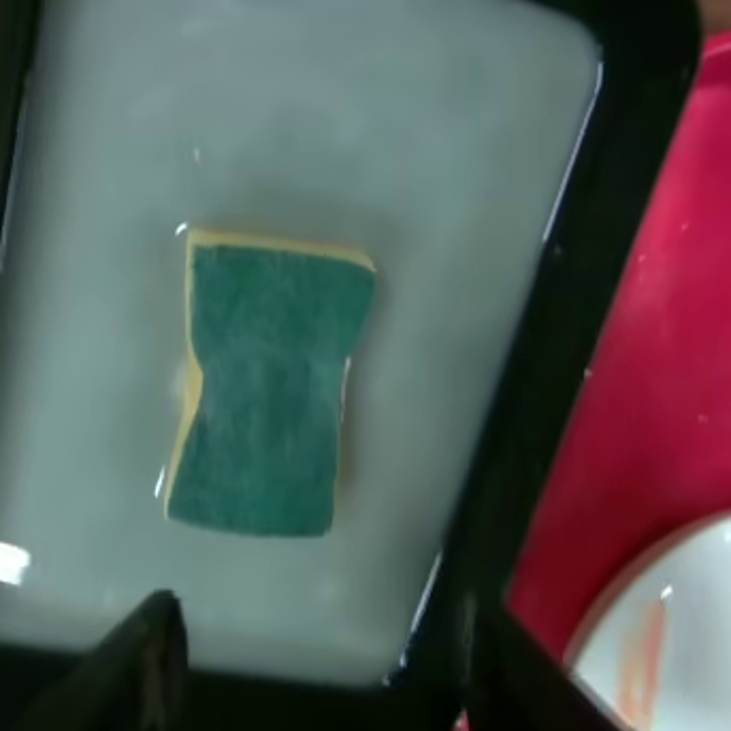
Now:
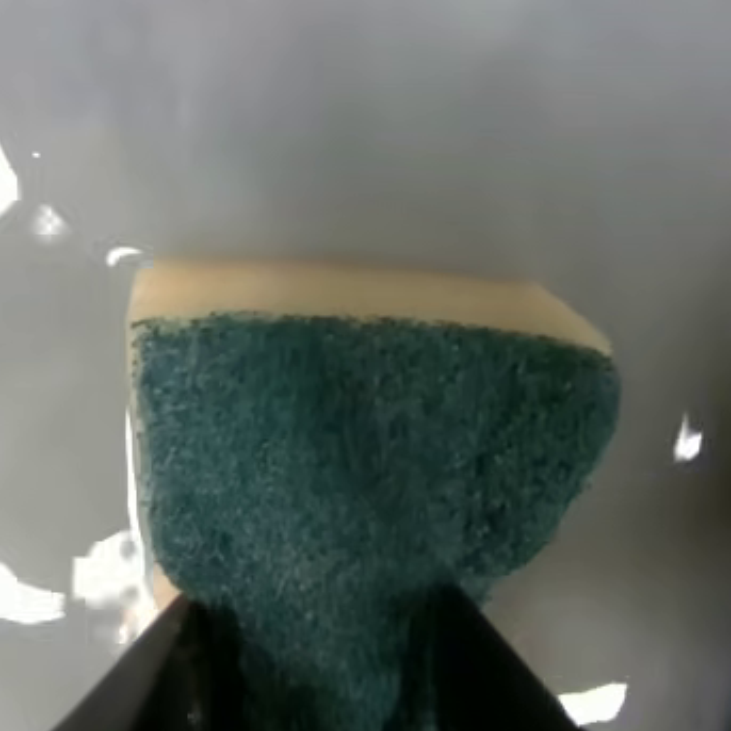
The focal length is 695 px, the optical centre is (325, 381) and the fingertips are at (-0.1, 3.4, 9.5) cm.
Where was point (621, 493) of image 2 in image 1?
[396, 340]
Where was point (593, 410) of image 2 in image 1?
[365, 290]
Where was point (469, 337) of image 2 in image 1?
[319, 264]
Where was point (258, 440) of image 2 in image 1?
[238, 301]
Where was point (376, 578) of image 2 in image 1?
[277, 357]
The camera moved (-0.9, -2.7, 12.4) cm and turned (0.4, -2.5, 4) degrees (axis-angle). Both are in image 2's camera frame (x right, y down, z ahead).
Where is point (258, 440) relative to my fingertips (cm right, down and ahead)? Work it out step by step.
Match in image 1: (238, 301)
Lens distortion: small
With the camera's turn undone = (238, 301) rotated by (-0.4, 2.5, -4) degrees = (264, 311)
Shift in y = 311 - 440 = -129 px
Pixels from centre = 311 - 381 = -70 px
Depth = (focal length * move down - pixels from centre * move ahead) / shift = (695 * (-2.7) - (-70) * 12.4) / (-129) = (-1876.5 - (-868)) / (-129) = -1008.5 / (-129) = 7.8 cm
Right of the camera = (x - centre x) * depth / focal length = (258 - 325) * 7.8 / 695 = -0.8 cm
Down from the camera = (y - centre y) * depth / focal length = (440 - 381) * 7.8 / 695 = 0.7 cm
Offset = (right, down, depth) - fingertips = (-0.8, 0.7, 7.8) - (-0.1, 3.4, 9.5) = (-0.7, -2.7, -1.7) cm
Would the fingertips close on that exact spot? no
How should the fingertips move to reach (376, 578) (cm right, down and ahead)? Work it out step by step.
Match in image 1: (277, 357)
Lens distortion: small
With the camera's turn undone = (277, 357) rotated by (-0.4, 2.5, -4) degrees = (306, 364)
Shift in y = 364 - 578 = -214 px
Pixels from centre = 364 - 381 = -17 px
Depth = (focal length * move down - pixels from centre * move ahead) / shift = (695 * (-2.7) - (-17) * 12.4) / (-214) = (-1876.5 - (-210.8)) / (-214) = -1665.7 / (-214) = 7.8 cm
Right of the camera = (x - centre x) * depth / focal length = (376 - 325) * 7.8 / 695 = 0.6 cm
Down from the camera = (y - centre y) * depth / focal length = (578 - 381) * 7.8 / 695 = 2.2 cm
Offset = (right, down, depth) - fingertips = (0.6, 2.2, 7.8) - (-0.1, 3.4, 9.5) = (0.7, -1.2, -1.7) cm
Would the fingertips close on that exact spot? maybe
